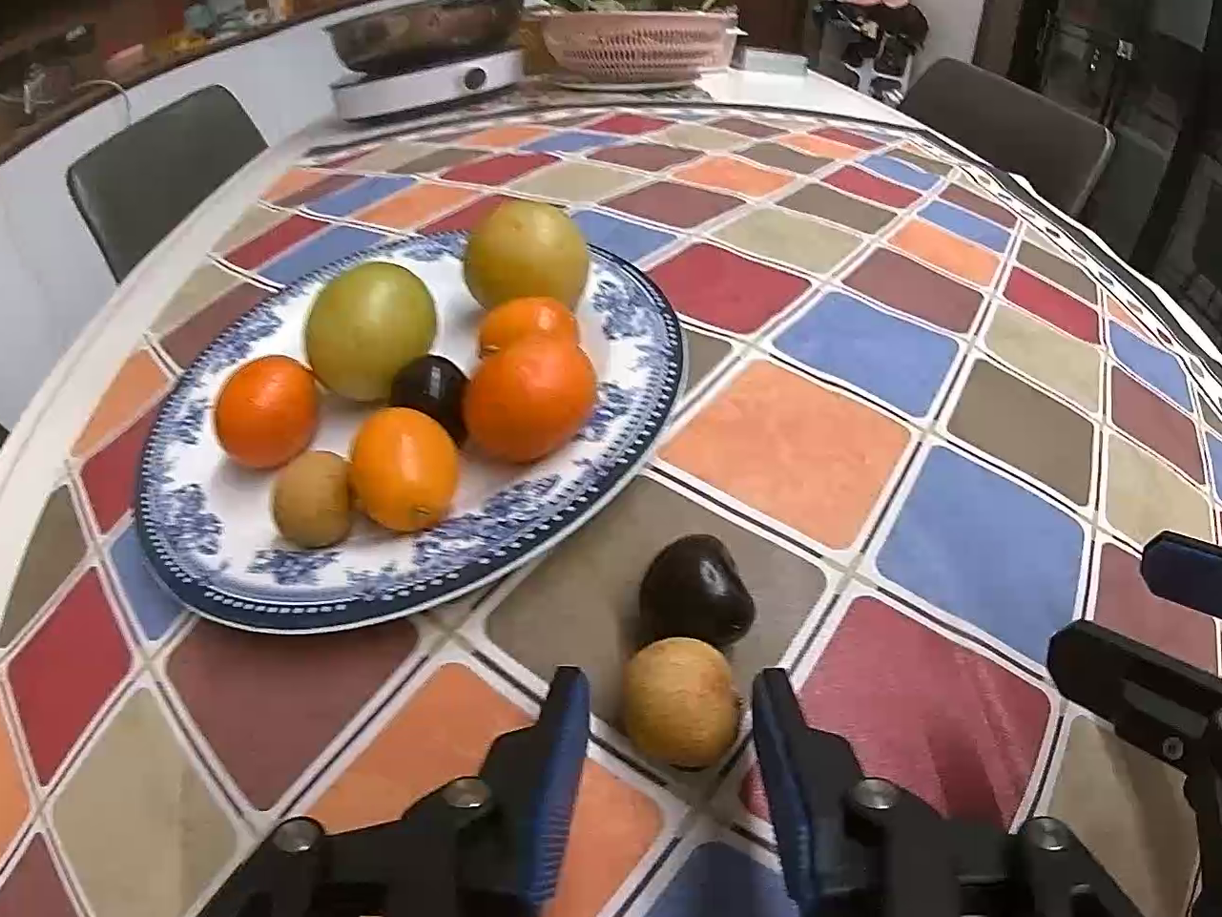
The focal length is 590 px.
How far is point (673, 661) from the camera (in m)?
0.117
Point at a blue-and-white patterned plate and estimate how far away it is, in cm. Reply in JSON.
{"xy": [212, 544], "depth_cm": 14.1}
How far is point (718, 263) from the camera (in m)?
0.262
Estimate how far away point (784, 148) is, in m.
0.407
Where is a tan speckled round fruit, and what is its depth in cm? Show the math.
Location: (678, 690)
Opposite edges: (680, 637), (680, 766)
Size in pixels = 766 - 637 = 129 px
Actual size ≈ 2.7 cm
Depth = focal length × actual size / size in pixels = 590 × 2.7 / 129 = 12.3 cm
